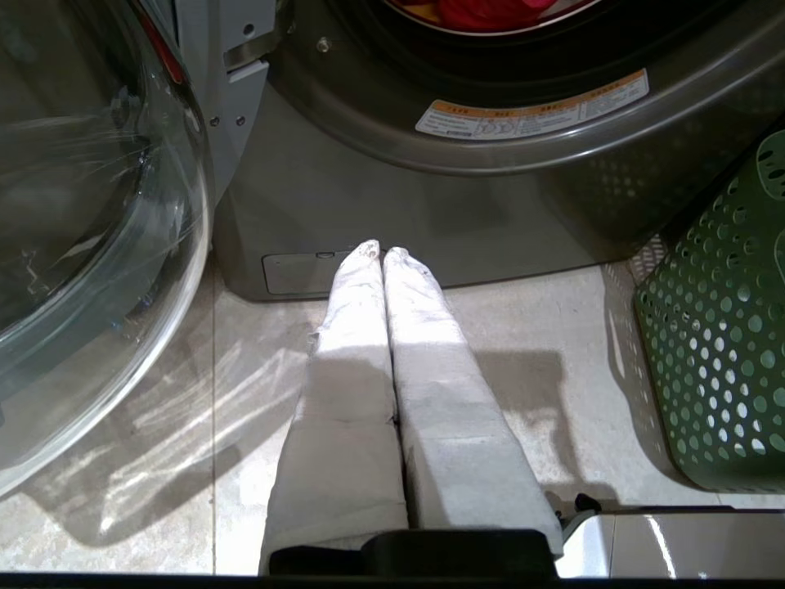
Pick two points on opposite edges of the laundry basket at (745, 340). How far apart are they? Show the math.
Actual size: about 37.1 cm
Opposite edges: (745, 164), (745, 491)
Size in the image = 491 - 164 = 327 px
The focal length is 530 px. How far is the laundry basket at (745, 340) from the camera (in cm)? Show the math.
Distance from the camera = focal length * actual size / size in the image = 530 * 37.1 / 327 = 60.1 cm
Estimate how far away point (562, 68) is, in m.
0.522
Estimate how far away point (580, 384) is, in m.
0.768
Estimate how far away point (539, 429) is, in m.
0.738
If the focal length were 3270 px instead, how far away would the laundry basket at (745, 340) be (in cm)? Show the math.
Distance from the camera = focal length * actual size / size in the image = 3270 * 37.1 / 327 = 371.0 cm
